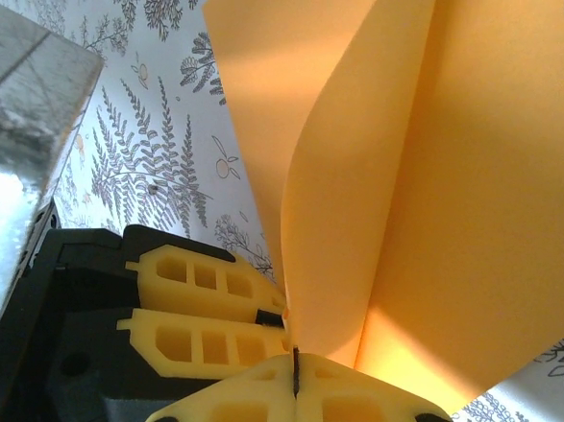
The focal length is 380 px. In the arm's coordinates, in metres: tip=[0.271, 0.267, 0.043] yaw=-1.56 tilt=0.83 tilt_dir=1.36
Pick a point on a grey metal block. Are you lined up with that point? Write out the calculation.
Grey metal block: at (19, 115)
Going straight down, the gripper lands at: (347, 340)
Gap right in the picture ≈ -0.001 m
Gap up in the picture ≈ 0.061 m
Picture right, in the arm's axes = (cos(yaw), sin(yaw)) = (cos(-1.56), sin(-1.56)) = (0.011, -1.000)
Picture up, in the arm's axes = (-sin(yaw), cos(yaw)) = (1.000, 0.011)
Move = gap right × picture right + gap up × picture up = -0.001 × (0.011, -1.000) + 0.061 × (1.000, 0.011) = (0.061, 0.002) m
Goal = tip + move = (0.271, 0.267) + (0.061, 0.002) = (0.332, 0.269) m
Distance to move = √(0.061² + 0.002²) = 0.061 m
Lined up (within 0.02 m)? 0.061 ≥ 0.02, so no
